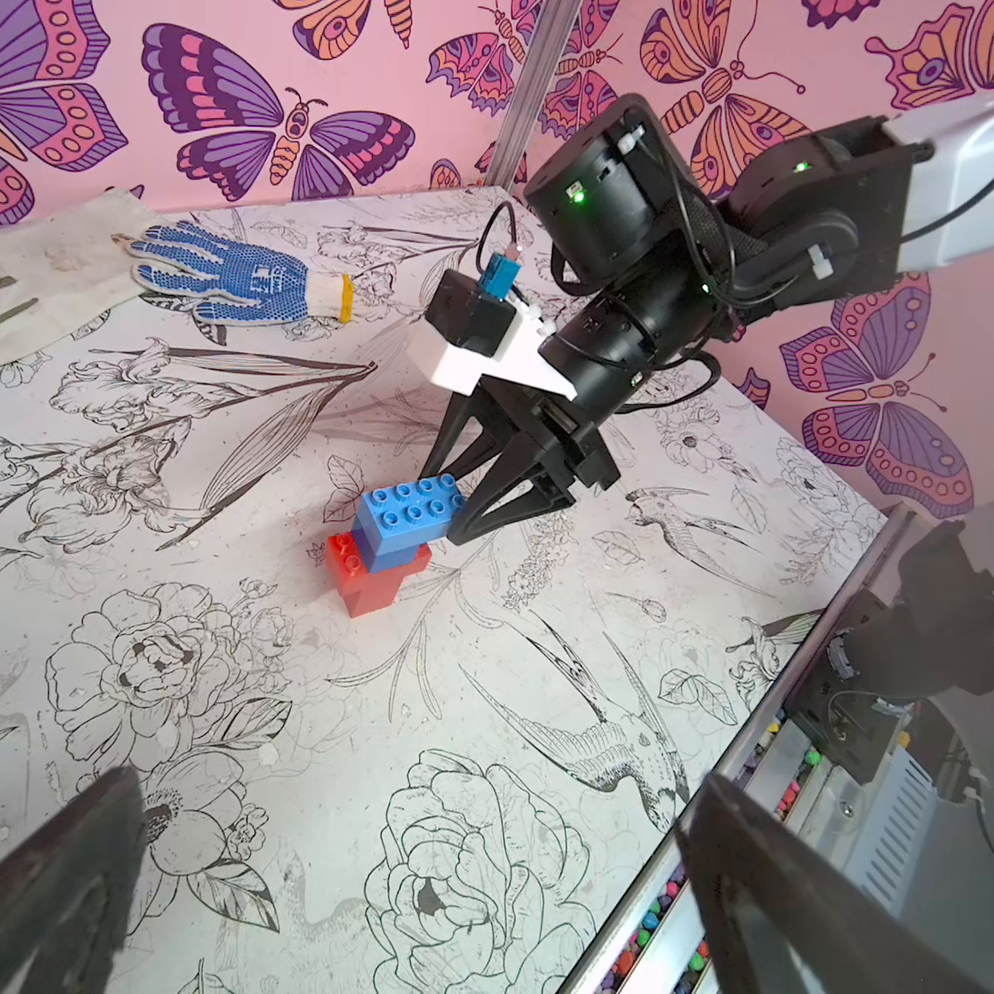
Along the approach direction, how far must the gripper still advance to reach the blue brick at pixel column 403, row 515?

8.9 inches ahead.

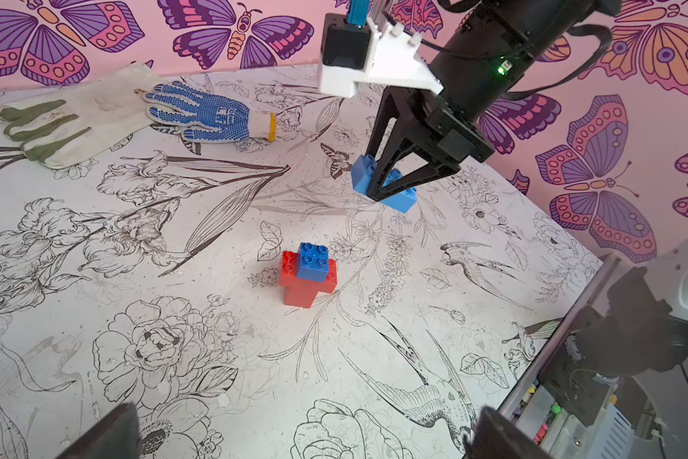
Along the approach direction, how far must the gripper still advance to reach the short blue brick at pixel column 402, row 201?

9.9 inches ahead.

